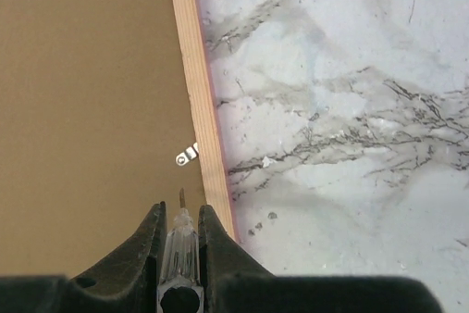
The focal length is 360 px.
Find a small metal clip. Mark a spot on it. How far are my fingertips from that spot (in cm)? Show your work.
Where the fingertips would meet: at (187, 214), depth ≈ 14.9 cm
Small metal clip: at (188, 155), depth ≈ 25.2 cm
Ahead = object depth - fingertip depth = 25.2 - 14.9 = 10.3 cm
Right of the fingertips ≈ -0.4 cm
Down from the fingertips ≈ -2.7 cm
Total distance = √(ahead² + right² + down²) = √(10.3² + (-0.4)² + (-2.7)²) = 10.7 cm
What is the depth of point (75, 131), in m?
0.270
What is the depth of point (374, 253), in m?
0.239
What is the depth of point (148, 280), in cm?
8.2
